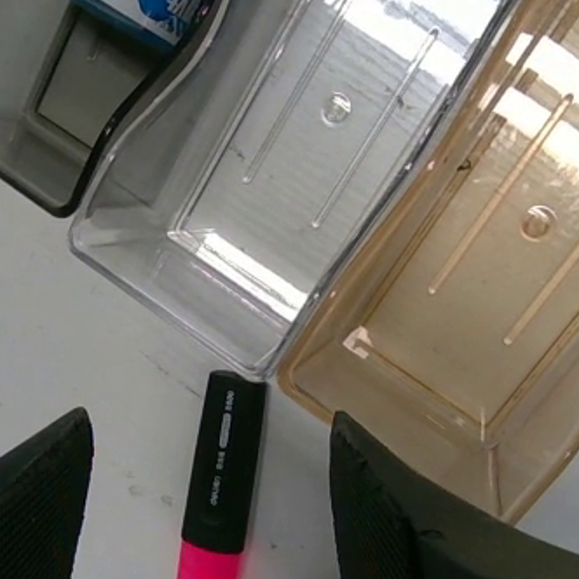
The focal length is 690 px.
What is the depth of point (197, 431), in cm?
28.3
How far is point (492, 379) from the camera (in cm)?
24.8
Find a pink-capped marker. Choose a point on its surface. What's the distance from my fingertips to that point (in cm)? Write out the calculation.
Where the fingertips would meet: pixel (208, 424), depth ≈ 14.9 cm
Pink-capped marker: pixel (227, 450), depth ≈ 27.4 cm
Ahead = object depth - fingertip depth = 27.4 - 14.9 = 12.5 cm
Right of the fingertips ≈ 0.2 cm
Down from the fingertips ≈ 2.4 cm
Distance = √(ahead² + right² + down²) = √(12.5² + 0.2² + 2.4²) = 12.7 cm
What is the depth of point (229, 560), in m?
0.283
